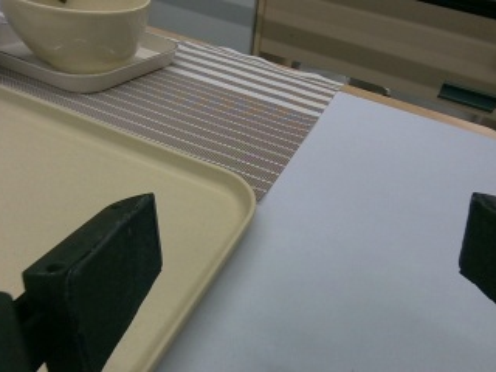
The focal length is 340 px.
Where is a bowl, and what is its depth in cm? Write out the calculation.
Location: (82, 34)
Edge pixels: (20, 37), (140, 37)
Apparent span = 140 − 20 = 120 px
Physical span ≈ 10.1 cm
Distance from the camera = focal length × physical span ÷ apparent span = 340 × 10.1 ÷ 120 = 28.6 cm
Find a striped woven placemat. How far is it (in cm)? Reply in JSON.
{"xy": [225, 107], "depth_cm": 31.8}
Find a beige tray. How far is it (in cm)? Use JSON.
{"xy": [48, 166], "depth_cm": 20.6}
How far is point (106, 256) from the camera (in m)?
0.070
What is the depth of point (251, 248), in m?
0.186
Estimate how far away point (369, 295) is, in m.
0.175
